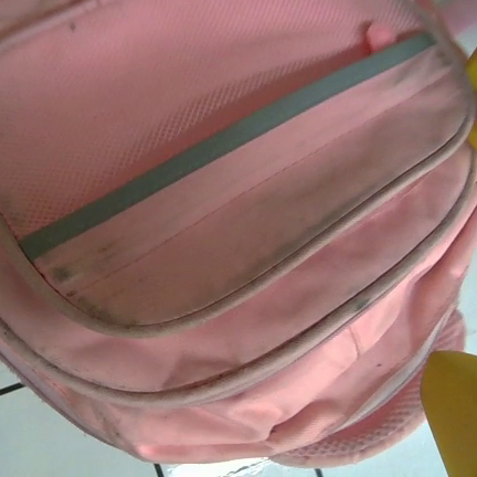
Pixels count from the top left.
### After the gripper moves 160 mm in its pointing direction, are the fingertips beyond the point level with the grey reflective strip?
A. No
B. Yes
B

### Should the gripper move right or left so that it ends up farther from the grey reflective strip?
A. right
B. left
B

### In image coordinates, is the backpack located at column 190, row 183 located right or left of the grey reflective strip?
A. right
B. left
B

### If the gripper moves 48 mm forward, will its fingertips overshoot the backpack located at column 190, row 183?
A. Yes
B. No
B

